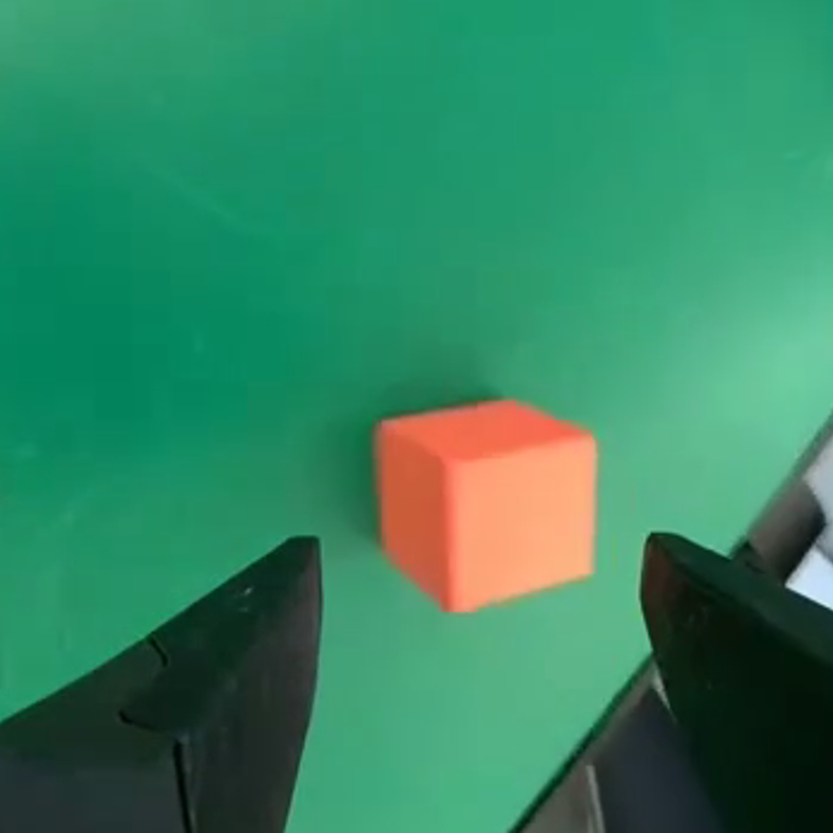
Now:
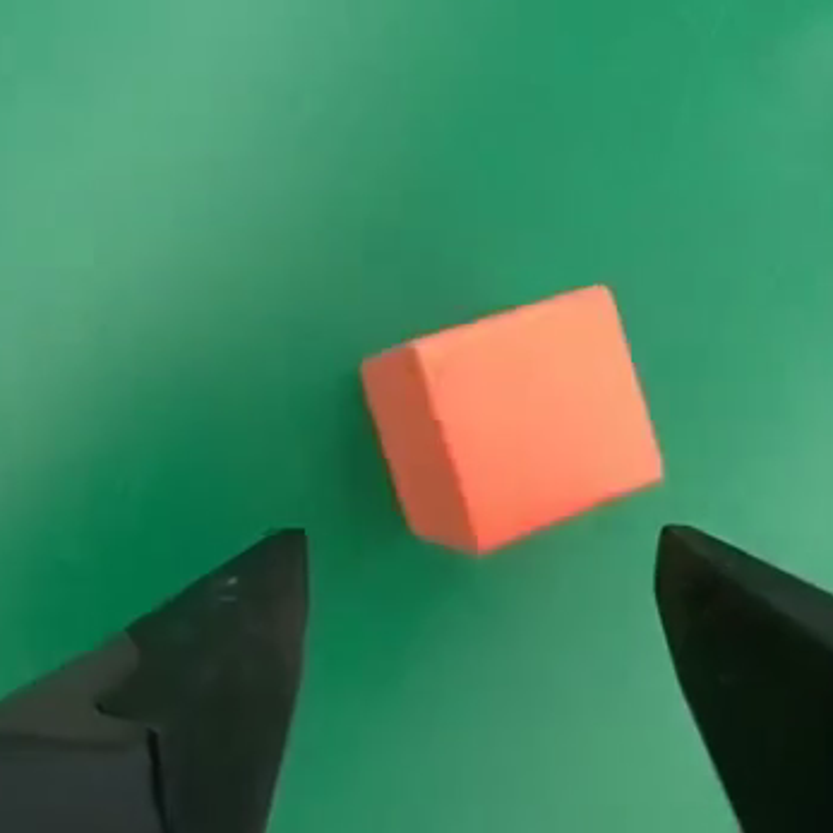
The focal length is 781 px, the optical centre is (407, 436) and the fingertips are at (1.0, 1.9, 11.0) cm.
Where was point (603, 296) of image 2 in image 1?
[591, 452]
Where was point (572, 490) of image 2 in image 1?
[530, 576]
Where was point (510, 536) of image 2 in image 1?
[482, 602]
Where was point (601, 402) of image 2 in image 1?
[567, 527]
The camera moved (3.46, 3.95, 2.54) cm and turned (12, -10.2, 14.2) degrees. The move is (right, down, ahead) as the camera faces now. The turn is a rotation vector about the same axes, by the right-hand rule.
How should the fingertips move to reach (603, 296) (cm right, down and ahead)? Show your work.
Match in image 1: (591, 452)
Lens distortion: small
Without the rotation = (591, 452) rotated by (-12, 10.2, -14.2) degrees = (770, 555)
Shift in y = 555 − 296 = 259 px
Pixels from centre = 555 − 436 = 119 px
Depth = (focal length × move down − pixels from centre × move ahead) / shift = (781 × 3.95 − 119 × 2.54) / 259 = (3084.95 − 302.26) / 259 = 2782.69 / 259 = 10.7 cm
Right of the camera = (x − centre x) × depth / focal length = (603 − 407) × 10.7 / 781 = 2.7 cm
Down from the camera = (y − centre y) × depth / focal length = (296 − 436) × 10.7 / 781 = -1.9 cm
From the fingertips = (right, down, depth) − fingertips = (2.7, -1.9, 10.7) − (1.0, 1.9, 11.0) = (1.7, -3.8, -0.3) cm
Between the fingers? no
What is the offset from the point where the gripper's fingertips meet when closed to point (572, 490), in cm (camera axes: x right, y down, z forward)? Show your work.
Match in image 1: (530, 576)
Lens distortion: small
Without the rotation = (530, 576) rotated by (-12, 10.2, -14.2) degrees = (746, 707)
Shift in y = 707 − 490 = 217 px
Pixels from centre = 707 − 436 = 271 px
Depth = (focal length × move down − pixels from centre × move ahead) / shift = (781 × 3.95 − 271 × 2.54) / 217 = (3084.95 − 688.34) / 217 = 2396.61 / 217 = 11.0 cm
Right of the camera = (x − centre x) × depth / focal length = (572 − 407) × 11.0 / 781 = 2.3 cm
Down from the camera = (y − centre y) × depth / focal length = (490 − 436) × 11.0 / 781 = 0.8 cm
From the fingertips = (right, down, depth) − fingertips = (2.3, 0.8, 11.0) − (1.0, 1.9, 11.0) = (1.3, -1.1, 0.0) cm
Between the fingers? maybe
